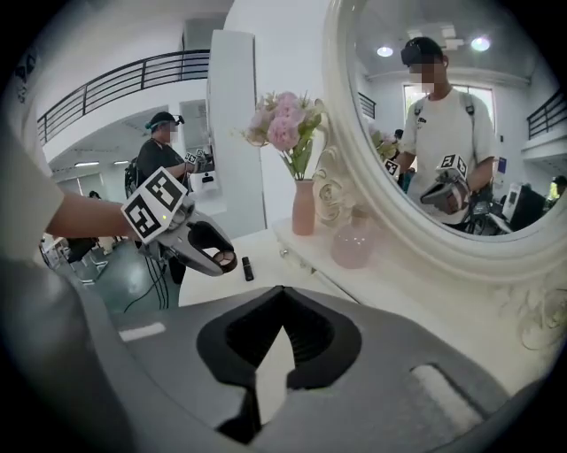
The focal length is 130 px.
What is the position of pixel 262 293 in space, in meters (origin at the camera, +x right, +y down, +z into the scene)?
(-0.016, 0.054, 0.094)

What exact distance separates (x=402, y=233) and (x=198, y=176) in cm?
220.1

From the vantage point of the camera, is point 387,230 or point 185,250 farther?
point 387,230

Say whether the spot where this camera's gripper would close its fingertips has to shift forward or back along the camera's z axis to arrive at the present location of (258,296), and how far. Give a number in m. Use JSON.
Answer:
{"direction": "back", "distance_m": 0.020}

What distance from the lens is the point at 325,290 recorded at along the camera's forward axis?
0.199m

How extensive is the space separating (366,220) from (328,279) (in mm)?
119

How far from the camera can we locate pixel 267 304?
8.1 cm

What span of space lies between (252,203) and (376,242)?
2.442 feet

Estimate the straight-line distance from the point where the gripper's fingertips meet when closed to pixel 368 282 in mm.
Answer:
176

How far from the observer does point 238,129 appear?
635 millimetres

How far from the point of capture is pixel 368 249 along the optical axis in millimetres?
215

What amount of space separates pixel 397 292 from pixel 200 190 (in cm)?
222.1

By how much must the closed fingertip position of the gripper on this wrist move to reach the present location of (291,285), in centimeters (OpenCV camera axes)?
(2.4, 9.3, 18.5)

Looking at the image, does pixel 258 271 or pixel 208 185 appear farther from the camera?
pixel 208 185

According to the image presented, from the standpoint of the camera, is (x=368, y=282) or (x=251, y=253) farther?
(x=251, y=253)

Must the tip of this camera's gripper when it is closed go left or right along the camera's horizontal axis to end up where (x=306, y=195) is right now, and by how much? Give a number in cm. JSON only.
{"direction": "right", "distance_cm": 5.9}

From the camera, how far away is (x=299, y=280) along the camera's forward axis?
0.303 m

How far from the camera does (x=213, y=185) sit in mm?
1845

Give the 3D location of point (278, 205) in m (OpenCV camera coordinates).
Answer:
(-0.026, -0.086, 0.704)

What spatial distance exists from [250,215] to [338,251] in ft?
2.365

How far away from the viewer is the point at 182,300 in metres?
0.253

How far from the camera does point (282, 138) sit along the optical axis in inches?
5.96

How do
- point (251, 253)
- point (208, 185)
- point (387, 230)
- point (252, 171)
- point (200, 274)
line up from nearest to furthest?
point (387, 230) → point (200, 274) → point (251, 253) → point (252, 171) → point (208, 185)

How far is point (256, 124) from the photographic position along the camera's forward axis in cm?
18.8

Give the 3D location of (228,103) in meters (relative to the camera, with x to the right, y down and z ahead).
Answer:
(-0.295, -0.631, 0.547)

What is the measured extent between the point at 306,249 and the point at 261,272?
142 mm

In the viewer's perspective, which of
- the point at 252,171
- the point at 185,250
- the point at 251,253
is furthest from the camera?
the point at 252,171
